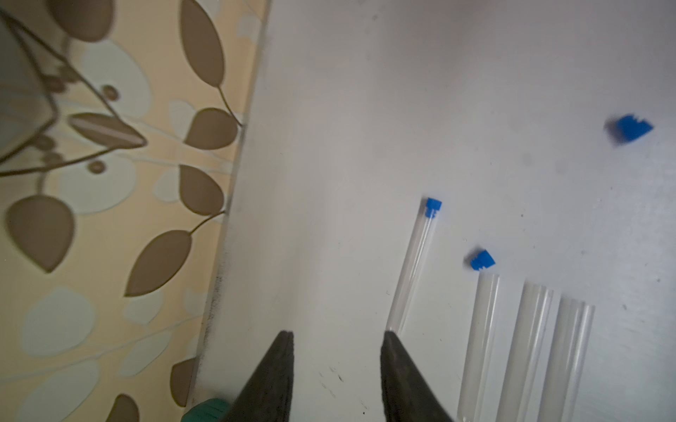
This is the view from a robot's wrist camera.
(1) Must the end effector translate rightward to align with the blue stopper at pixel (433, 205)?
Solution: yes
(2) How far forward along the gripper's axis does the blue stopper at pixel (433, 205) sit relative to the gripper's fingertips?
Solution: 18.8 cm
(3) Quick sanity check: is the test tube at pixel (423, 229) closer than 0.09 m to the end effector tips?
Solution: no
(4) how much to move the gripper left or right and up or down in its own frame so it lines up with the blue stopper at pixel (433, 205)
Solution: 11.2 cm to the right, 3.2 cm down
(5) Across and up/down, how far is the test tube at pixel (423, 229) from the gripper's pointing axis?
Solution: 10.3 cm to the right, 5.8 cm down
